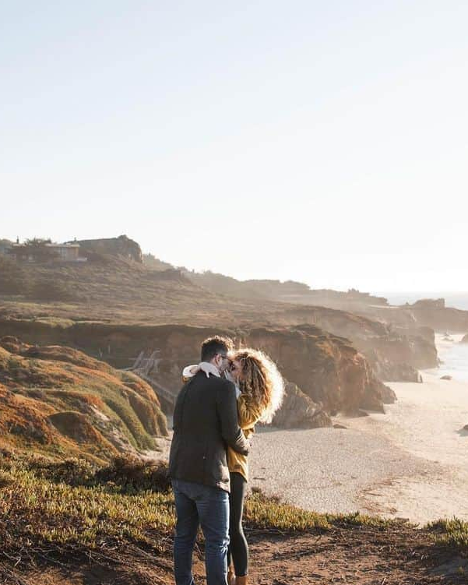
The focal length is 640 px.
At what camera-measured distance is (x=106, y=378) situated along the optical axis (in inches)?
1229

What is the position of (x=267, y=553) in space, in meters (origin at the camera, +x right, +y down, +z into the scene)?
(0.47, 3.67, 9.34)

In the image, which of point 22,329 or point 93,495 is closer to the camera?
point 93,495

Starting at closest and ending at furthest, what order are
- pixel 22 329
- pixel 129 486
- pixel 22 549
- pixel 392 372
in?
1. pixel 22 549
2. pixel 129 486
3. pixel 22 329
4. pixel 392 372

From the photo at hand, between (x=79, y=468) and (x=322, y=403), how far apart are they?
101 feet

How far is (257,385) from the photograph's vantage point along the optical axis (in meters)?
6.50

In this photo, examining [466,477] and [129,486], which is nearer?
[129,486]

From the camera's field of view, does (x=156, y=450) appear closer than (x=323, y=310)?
Yes

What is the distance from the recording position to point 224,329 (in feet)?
148

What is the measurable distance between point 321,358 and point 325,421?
639 cm

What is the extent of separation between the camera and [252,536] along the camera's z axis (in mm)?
10042

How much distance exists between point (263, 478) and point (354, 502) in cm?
436

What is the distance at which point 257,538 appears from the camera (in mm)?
9971

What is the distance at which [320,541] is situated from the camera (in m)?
10.0

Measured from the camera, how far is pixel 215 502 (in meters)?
6.05

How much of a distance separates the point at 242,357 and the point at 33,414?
51.2 feet

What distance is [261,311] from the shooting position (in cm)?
7577

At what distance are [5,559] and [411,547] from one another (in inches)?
225

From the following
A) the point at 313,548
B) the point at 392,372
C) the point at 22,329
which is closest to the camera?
the point at 313,548

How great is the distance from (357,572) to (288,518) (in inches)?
88.3

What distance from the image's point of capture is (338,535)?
10397 millimetres

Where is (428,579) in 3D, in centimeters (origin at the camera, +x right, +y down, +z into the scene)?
(241, 353, 819)

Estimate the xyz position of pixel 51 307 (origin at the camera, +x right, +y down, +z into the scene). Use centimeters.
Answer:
(-1622, 131, 5704)
